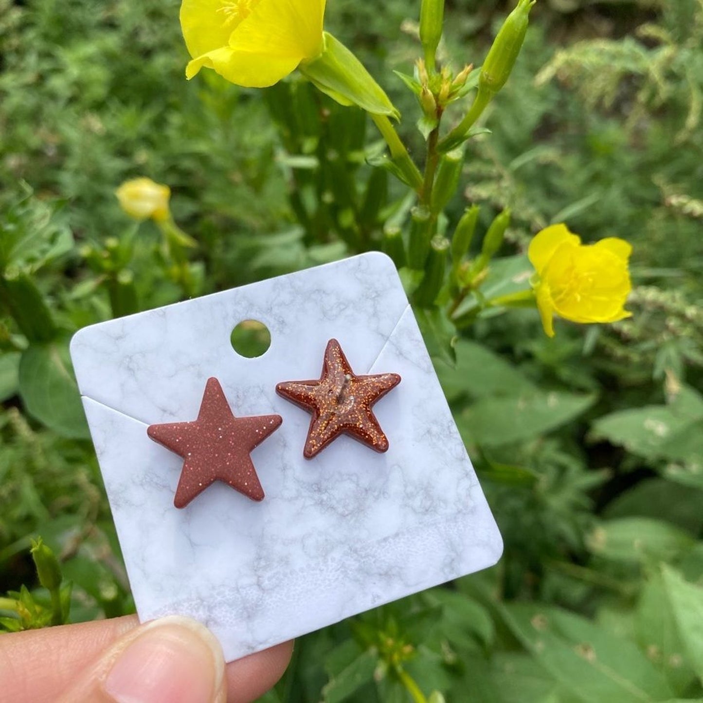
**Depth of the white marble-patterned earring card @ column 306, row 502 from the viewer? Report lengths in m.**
0.148

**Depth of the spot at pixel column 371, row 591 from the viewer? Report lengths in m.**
0.147

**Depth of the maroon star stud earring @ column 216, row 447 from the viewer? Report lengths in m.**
0.145

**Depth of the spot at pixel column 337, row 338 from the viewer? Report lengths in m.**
0.153

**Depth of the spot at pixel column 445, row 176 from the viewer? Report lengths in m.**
0.154

